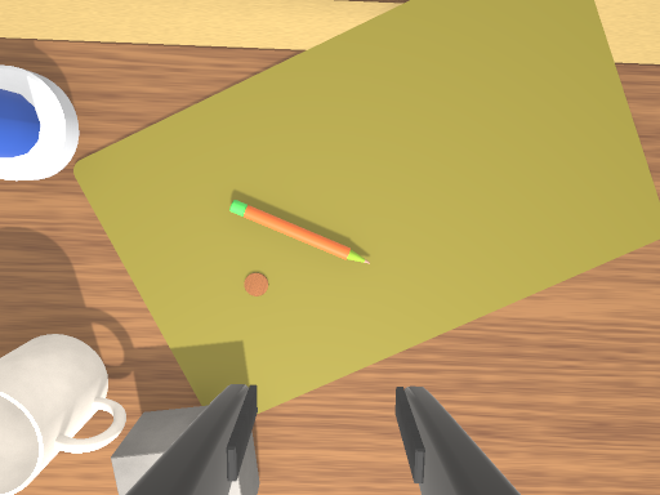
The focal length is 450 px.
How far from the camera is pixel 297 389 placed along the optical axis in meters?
0.422

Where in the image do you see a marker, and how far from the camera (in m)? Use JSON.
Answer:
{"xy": [294, 231], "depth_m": 0.385}

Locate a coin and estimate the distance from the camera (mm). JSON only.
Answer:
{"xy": [255, 284], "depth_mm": 402}

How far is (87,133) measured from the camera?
0.382m

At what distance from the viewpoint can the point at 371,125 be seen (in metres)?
0.382

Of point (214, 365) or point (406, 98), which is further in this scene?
point (214, 365)

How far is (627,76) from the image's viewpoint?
1.248 ft

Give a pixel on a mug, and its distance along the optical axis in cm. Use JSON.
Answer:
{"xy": [53, 404], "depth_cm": 34.2}

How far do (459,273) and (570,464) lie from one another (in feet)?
0.752

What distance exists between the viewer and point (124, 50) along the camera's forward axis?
14.60 inches

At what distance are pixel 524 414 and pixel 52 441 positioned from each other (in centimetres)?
40.7

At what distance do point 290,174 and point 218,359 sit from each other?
0.182 meters

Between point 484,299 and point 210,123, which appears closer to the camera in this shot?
point 210,123

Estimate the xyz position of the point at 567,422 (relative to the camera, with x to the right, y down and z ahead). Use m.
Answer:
(0.231, 0.170, 0.436)

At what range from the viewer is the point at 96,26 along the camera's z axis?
1.227 meters

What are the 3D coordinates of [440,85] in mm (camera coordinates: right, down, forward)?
(93, -136, 377)

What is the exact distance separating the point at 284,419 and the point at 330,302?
12.6cm

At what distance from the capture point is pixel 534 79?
37.7cm

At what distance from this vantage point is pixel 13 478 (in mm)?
347

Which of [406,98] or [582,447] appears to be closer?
[406,98]
